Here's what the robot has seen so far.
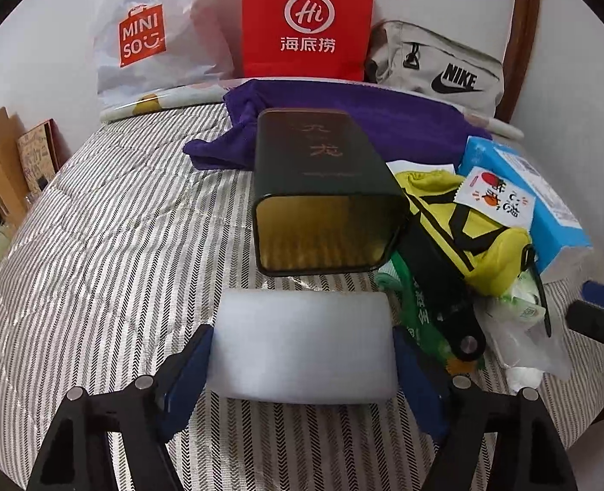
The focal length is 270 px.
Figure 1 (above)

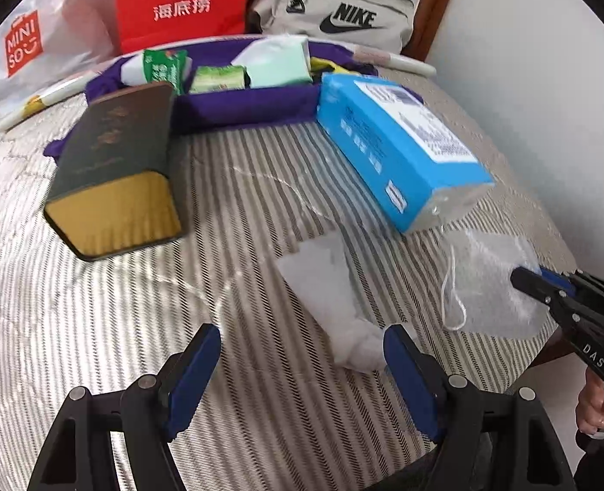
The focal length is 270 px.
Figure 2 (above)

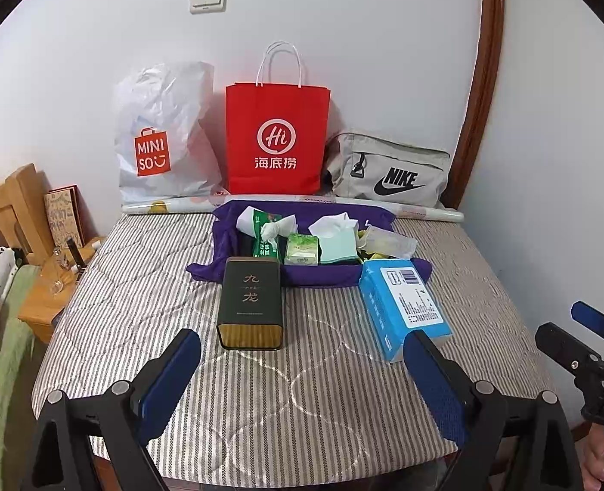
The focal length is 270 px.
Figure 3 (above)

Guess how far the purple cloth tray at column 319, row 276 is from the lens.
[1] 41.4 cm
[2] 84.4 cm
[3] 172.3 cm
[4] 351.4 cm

[1]

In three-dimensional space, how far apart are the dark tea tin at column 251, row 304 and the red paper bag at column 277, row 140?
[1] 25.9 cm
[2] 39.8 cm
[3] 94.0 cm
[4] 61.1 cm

[2]

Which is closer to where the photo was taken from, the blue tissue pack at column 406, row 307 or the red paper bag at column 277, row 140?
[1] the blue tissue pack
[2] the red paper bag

[1]

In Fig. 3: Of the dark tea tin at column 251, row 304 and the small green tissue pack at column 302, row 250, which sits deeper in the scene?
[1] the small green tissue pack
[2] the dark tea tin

[1]

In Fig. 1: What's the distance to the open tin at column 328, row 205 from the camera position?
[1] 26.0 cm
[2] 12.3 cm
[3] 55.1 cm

[2]

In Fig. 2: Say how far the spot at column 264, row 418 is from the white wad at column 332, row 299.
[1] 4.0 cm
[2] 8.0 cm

[2]

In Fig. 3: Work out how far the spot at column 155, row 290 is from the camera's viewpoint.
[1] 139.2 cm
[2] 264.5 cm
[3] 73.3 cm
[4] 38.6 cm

[4]

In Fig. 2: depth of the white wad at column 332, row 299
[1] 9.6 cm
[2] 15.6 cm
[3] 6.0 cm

[2]

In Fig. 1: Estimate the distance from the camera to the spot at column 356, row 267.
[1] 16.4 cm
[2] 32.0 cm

[1]

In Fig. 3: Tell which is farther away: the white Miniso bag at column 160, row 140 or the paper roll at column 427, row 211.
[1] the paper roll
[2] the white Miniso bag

[1]

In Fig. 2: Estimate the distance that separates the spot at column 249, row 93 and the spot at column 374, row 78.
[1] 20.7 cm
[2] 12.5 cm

[2]

